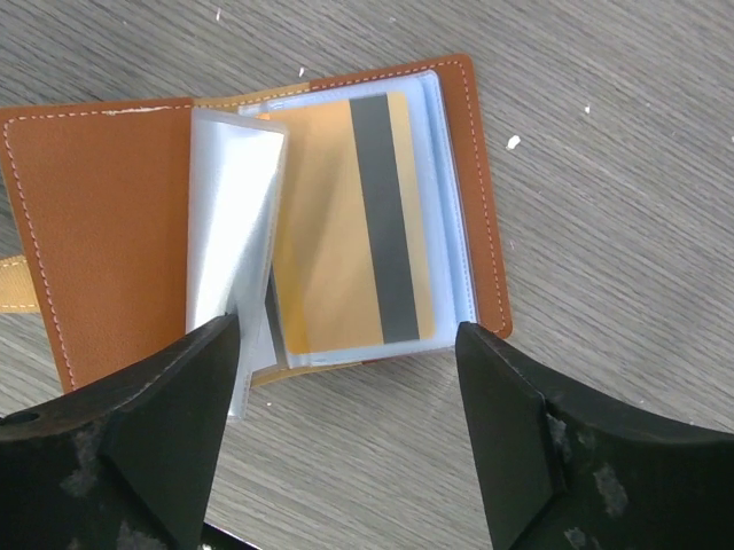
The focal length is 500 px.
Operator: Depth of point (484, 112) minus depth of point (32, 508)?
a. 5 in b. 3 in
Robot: a
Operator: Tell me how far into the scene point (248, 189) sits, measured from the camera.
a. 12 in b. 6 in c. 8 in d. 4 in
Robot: b
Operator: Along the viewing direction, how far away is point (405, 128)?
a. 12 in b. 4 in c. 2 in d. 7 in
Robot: d
